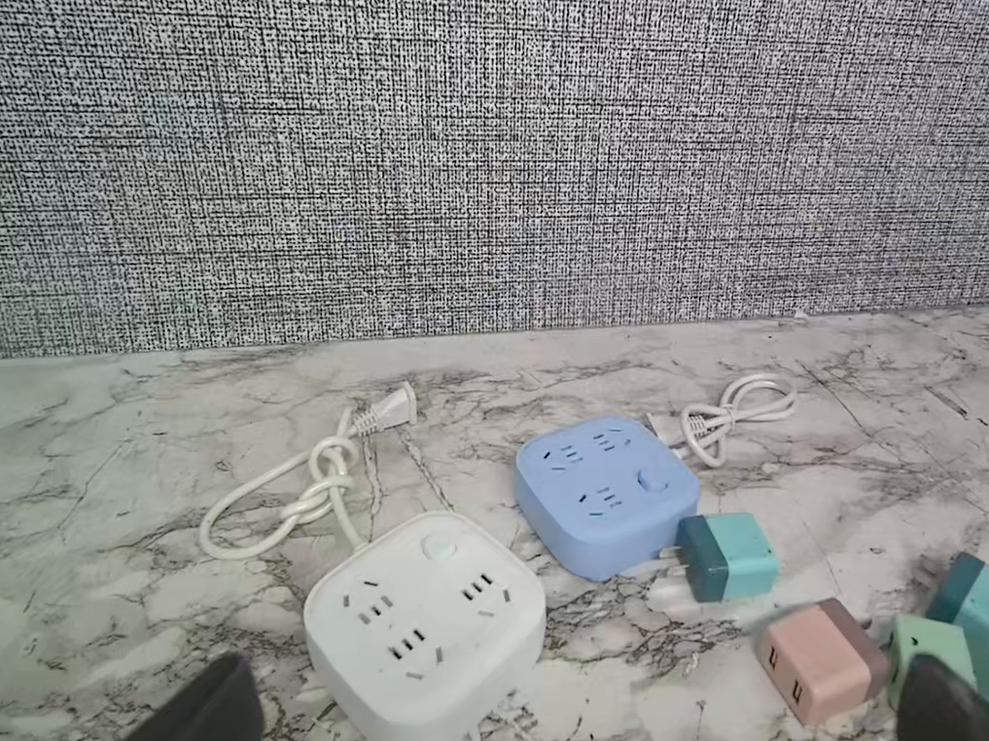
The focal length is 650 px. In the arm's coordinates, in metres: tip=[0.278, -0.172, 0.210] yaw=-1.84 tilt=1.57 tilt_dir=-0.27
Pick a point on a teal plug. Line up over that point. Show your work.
Teal plug: at (728, 553)
Going straight down, the gripper lands: below the image
Offset right in the image ~ 0.105 m
Offset up in the image ~ 0.204 m
Image right, in the arm's axes = (cos(yaw), sin(yaw)) = (cos(-1.84), sin(-1.84)) = (-0.266, -0.964)
Image up, in the arm's axes = (-sin(yaw), cos(yaw)) = (0.964, -0.266)
Move = offset right * image right + offset up * image up = 0.105 * (-0.266, -0.964) + 0.204 * (0.964, -0.266) = (0.169, -0.155) m
Target = tip + move = (0.278, -0.172) + (0.169, -0.155) = (0.447, -0.327) m
Length of the move = sqrt(0.169**2 + (-0.155)**2) = 0.229 m
Already lined up (within 0.02 m)? 0.229 >= 0.02, so no
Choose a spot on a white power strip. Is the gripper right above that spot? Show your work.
White power strip: at (423, 617)
Going straight down, the gripper lands: below the image
Offset right in the image ~ -0.054 m
Offset up in the image ~ 0.156 m
Image right, in the arm's axes = (cos(yaw), sin(yaw)) = (cos(-1.84), sin(-1.84)) = (-0.266, -0.964)
Image up, in the arm's axes = (-sin(yaw), cos(yaw)) = (0.964, -0.266)
Move = offset right * image right + offset up * image up = -0.054 * (-0.266, -0.964) + 0.156 * (0.964, -0.266) = (0.165, 0.011) m
Target = tip + move = (0.278, -0.172) + (0.165, 0.011) = (0.443, -0.161) m
Length of the move = sqrt(0.165**2 + 0.011**2) = 0.165 m
Lined up (within 0.02 m)? 0.165 >= 0.02, so no
